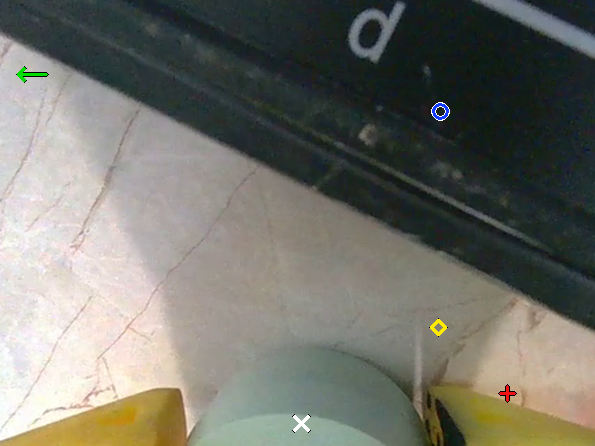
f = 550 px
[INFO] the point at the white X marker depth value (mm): 70
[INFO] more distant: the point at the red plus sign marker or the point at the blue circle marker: point at the red plus sign marker
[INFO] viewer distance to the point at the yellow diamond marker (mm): 90
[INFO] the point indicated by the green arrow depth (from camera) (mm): 90
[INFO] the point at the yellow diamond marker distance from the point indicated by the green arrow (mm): 82
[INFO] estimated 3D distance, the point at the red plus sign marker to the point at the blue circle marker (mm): 66
